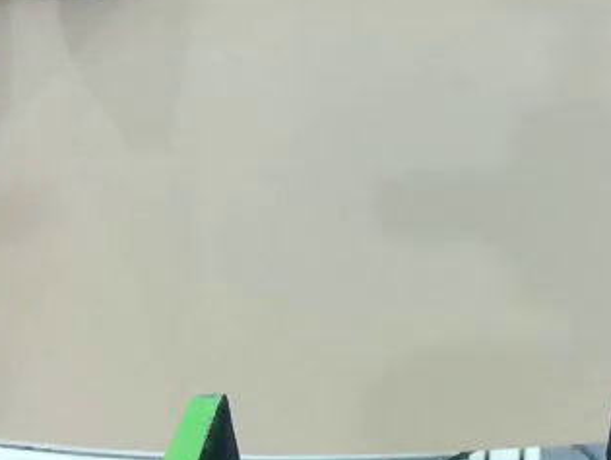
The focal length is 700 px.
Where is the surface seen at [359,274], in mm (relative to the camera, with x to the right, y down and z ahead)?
(29, 24, 382)

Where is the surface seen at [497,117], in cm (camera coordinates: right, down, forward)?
(9.8, -5.8, 35.2)

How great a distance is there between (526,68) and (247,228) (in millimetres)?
170

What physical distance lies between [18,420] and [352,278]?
244 millimetres

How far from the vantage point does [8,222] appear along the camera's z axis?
0.395 m

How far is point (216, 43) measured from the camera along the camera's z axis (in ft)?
1.170

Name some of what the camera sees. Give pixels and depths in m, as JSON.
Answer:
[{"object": "tan table", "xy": [433, 111], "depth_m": 0.355}]

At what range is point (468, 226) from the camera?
1.211 feet

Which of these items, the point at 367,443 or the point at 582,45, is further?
the point at 367,443

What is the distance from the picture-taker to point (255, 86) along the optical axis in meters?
0.360

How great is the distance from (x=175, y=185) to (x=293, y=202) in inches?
2.57

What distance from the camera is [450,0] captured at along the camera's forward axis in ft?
1.111

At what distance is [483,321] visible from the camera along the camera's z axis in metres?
0.383

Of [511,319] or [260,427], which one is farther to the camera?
[260,427]

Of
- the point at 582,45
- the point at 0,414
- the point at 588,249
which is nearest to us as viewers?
the point at 582,45

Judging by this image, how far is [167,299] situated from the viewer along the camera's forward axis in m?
0.397

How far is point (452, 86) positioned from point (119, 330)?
23.5 cm

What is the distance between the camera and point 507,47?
1.122ft
